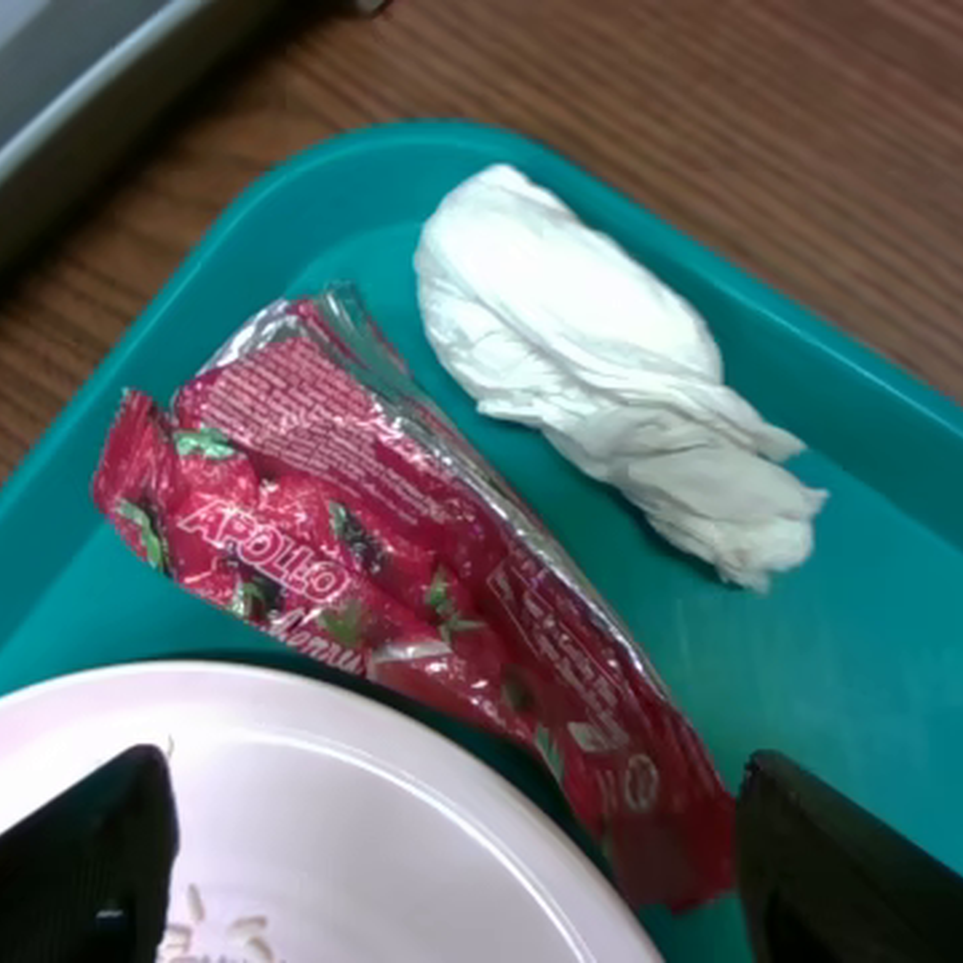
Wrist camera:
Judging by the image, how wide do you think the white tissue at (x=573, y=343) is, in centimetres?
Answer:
About 3.4 cm
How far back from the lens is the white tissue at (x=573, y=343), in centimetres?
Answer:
About 14.6 cm
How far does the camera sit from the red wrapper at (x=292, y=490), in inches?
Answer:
About 6.4 in
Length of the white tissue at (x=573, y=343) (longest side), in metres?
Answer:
About 0.085 m
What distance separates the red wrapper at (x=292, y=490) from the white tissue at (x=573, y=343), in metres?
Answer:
About 0.059 m
